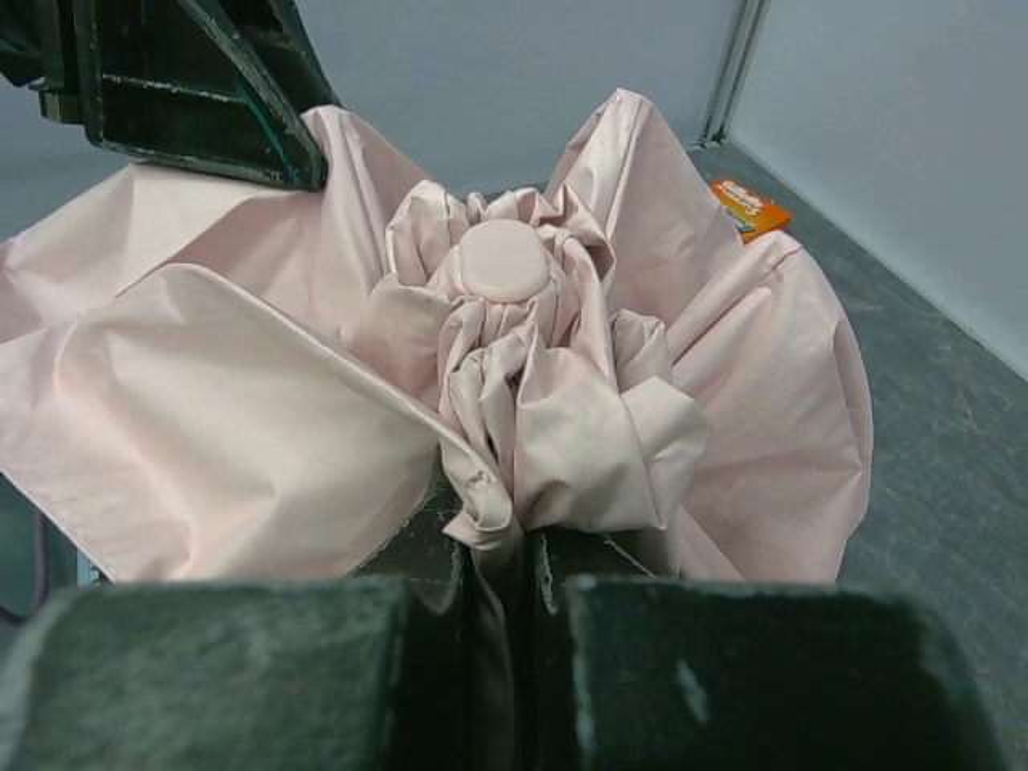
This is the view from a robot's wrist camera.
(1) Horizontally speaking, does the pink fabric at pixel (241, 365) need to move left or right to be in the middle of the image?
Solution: right
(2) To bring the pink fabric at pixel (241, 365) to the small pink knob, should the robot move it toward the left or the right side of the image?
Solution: right
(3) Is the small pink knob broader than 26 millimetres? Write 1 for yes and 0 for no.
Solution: 0
